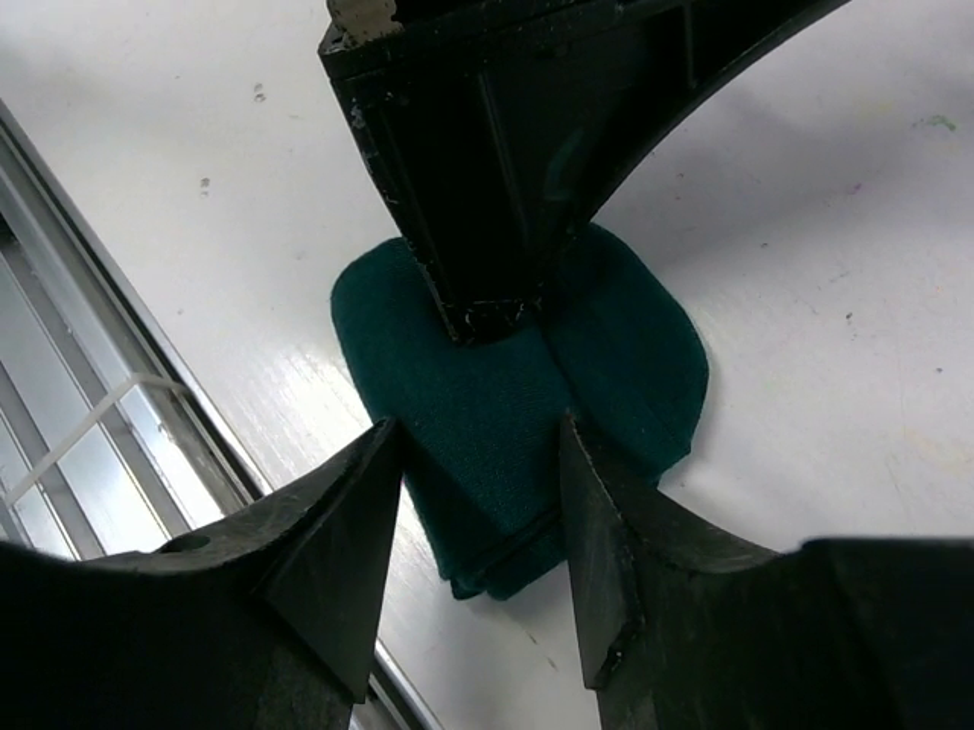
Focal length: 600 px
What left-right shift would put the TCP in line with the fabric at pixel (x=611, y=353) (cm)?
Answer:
3.5 to the right
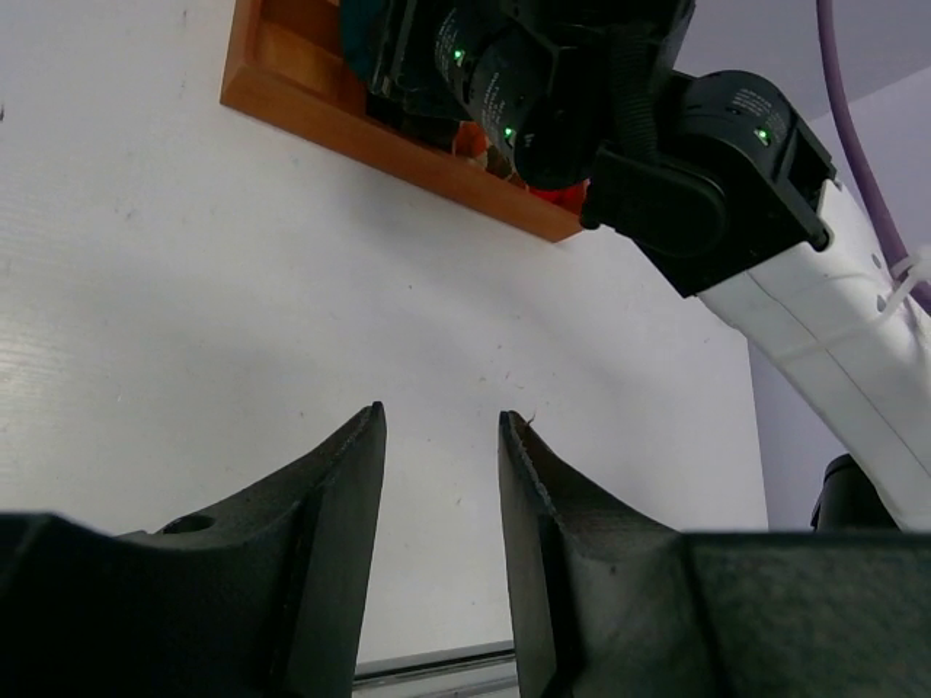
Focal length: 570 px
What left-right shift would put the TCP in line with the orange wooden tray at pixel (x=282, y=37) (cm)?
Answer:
13.9 to the left
